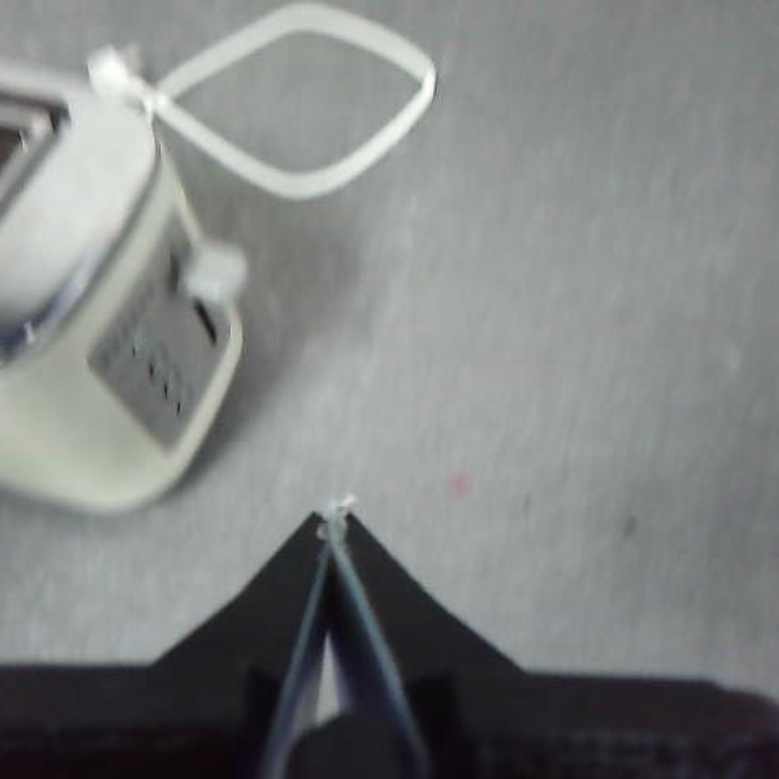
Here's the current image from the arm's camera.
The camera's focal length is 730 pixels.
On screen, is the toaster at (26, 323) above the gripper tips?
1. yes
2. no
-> 1
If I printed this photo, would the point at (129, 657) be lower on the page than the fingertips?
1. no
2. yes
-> 2
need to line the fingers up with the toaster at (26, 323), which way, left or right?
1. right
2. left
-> 2
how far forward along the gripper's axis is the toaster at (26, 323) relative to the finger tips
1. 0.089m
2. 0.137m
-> 2
